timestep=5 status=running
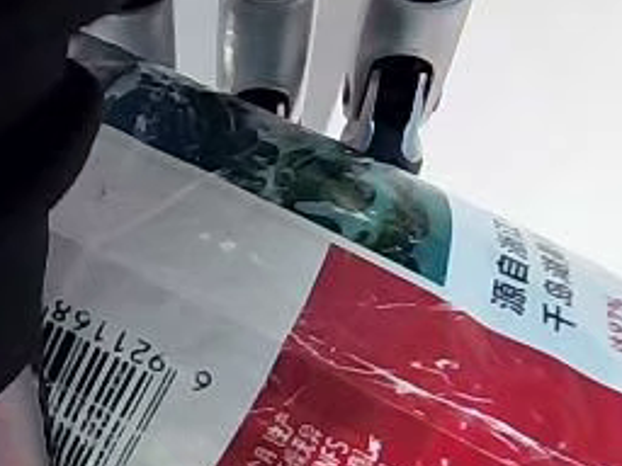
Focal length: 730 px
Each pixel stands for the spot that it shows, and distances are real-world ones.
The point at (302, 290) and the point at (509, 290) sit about 2.7 cm from each other.
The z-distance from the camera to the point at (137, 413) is 8.2 cm.
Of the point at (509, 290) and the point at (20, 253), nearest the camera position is the point at (20, 253).
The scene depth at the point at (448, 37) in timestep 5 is 14.7 cm.
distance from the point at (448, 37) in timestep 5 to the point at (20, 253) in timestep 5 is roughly 10.8 cm
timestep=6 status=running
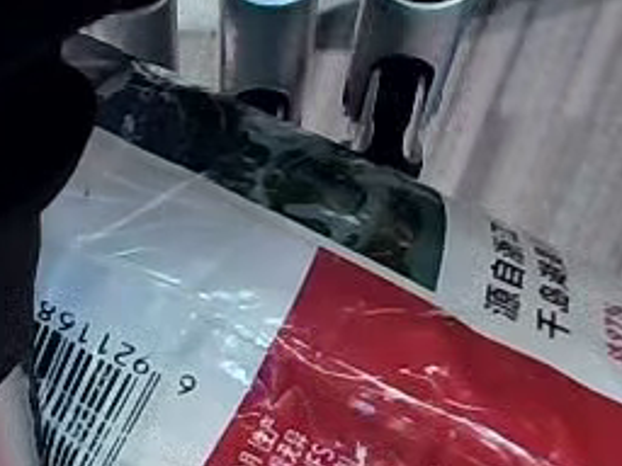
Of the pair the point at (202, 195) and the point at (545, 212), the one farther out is the point at (545, 212).
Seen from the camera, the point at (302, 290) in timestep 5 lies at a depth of 9.0 cm.
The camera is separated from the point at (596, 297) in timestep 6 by 10.3 cm.
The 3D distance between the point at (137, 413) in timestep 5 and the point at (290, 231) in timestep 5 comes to 3.0 cm.
